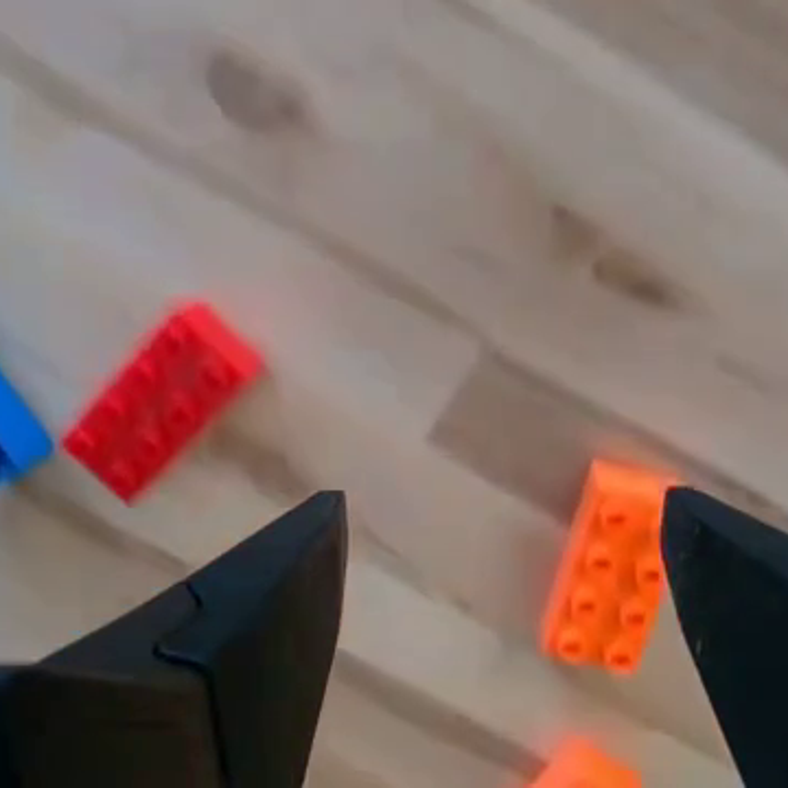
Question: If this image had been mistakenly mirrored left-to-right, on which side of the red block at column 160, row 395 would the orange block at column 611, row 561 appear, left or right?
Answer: Left

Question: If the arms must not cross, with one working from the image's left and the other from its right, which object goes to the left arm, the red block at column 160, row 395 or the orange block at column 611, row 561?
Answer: The red block

